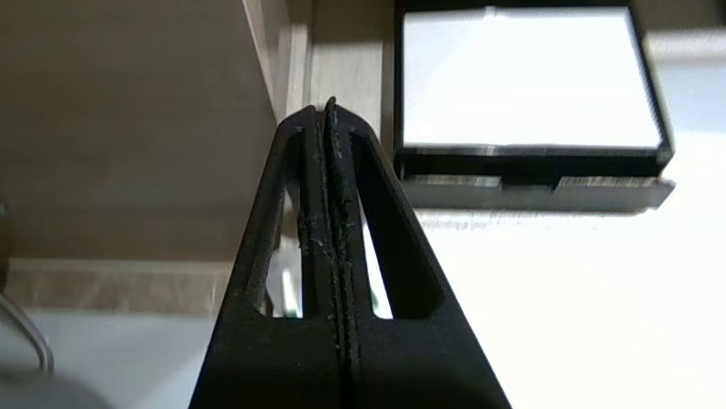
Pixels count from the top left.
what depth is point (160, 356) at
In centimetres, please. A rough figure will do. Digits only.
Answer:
74
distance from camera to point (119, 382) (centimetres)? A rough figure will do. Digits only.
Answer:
72
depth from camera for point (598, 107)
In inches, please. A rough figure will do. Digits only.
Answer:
21
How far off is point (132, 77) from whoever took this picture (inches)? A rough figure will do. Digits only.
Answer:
19
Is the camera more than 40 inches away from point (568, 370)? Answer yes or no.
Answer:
No.
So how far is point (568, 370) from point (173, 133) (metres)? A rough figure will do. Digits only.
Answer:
0.38
